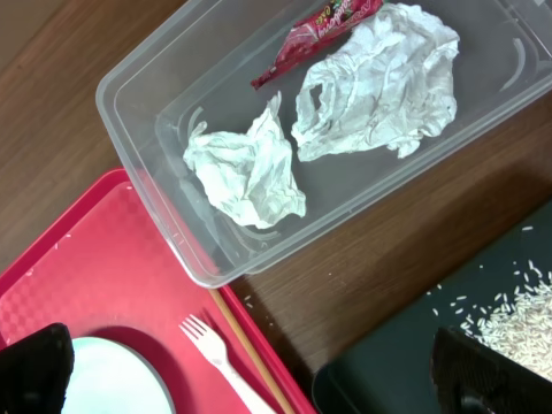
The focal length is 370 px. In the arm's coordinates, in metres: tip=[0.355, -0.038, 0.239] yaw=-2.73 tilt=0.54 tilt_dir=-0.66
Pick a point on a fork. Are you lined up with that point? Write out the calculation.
Fork: at (204, 337)
Spot straight below the gripper: (330, 256)
Offset right in the picture ~ -0.121 m
Offset up in the picture ~ -0.082 m
Picture right, in the arm's axes = (cos(yaw), sin(yaw)) = (cos(-2.73), sin(-2.73)) = (-0.916, -0.400)
Picture up, in the arm's axes = (-sin(yaw), cos(yaw)) = (0.400, -0.916)
Move = offset right * picture right + offset up * picture up = -0.121 * (-0.916, -0.400) + (-0.082) * (0.400, -0.916) = (0.078, 0.124) m
Goal = tip + move = (0.355, -0.038) + (0.078, 0.124) = (0.433, 0.086) m
Length of the move = sqrt(0.078**2 + 0.124**2) = 0.146 m
Lined up (within 0.02 m)? 0.146 >= 0.02, so no
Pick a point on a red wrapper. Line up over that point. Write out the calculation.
Red wrapper: at (316, 30)
Spot straight below the gripper: (330, 256)
Offset right in the picture ~ -0.009 m
Offset up in the picture ~ 0.193 m
Picture right, in the arm's axes = (cos(yaw), sin(yaw)) = (cos(-2.73), sin(-2.73)) = (-0.916, -0.400)
Picture up, in the arm's axes = (-sin(yaw), cos(yaw)) = (0.400, -0.916)
Move = offset right * picture right + offset up * picture up = -0.009 * (-0.916, -0.400) + 0.193 * (0.400, -0.916) = (0.085, -0.173) m
Goal = tip + move = (0.355, -0.038) + (0.085, -0.173) = (0.440, -0.211) m
Length of the move = sqrt(0.085**2 + (-0.173)**2) = 0.193 m
Already lined up (within 0.02 m)? 0.193 >= 0.02, so no
